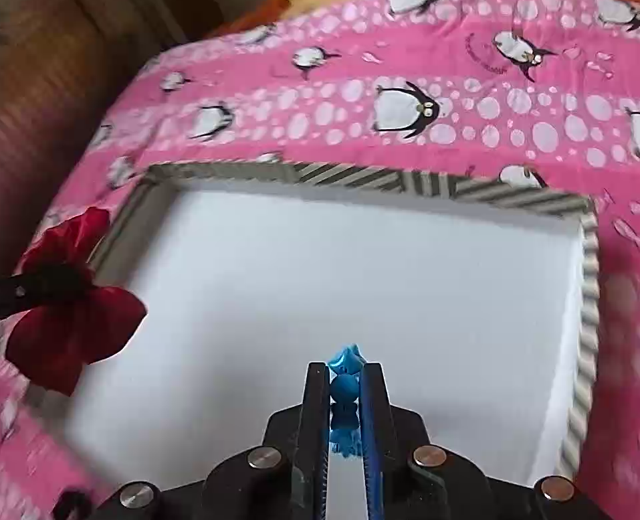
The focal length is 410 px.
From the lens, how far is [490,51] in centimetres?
28.3

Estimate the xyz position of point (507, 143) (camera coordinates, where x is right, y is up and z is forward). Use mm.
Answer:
(126, 80, 251)

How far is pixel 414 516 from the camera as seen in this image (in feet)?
0.20

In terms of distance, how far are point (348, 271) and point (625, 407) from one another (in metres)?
0.17

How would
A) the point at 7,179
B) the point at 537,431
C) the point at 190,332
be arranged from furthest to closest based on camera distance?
the point at 7,179
the point at 190,332
the point at 537,431

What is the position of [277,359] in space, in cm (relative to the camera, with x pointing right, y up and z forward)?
(-2.4, -5.6, 23.0)

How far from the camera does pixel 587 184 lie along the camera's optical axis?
21.8 cm

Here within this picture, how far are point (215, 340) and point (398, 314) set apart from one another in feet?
0.38

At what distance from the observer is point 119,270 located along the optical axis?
31.0 cm

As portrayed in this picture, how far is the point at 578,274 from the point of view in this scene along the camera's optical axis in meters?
0.19

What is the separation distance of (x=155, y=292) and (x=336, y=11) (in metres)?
0.32

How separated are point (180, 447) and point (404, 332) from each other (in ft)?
0.48

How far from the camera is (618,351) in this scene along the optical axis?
0.17 metres

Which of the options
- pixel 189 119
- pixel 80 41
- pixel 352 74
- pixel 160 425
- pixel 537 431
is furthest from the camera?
pixel 80 41

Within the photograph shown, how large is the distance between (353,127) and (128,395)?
0.840 ft

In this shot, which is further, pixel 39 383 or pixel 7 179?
pixel 7 179

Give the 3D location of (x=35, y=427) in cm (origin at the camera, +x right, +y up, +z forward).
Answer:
(-24.2, -13.8, 26.6)

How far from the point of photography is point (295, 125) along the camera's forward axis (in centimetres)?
33.2

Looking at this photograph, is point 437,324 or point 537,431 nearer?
point 537,431

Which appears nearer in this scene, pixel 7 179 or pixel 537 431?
pixel 537 431

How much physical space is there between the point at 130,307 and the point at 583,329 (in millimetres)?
224

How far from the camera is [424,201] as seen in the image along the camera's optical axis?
0.784 feet

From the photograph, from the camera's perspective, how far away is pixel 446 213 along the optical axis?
0.784 ft
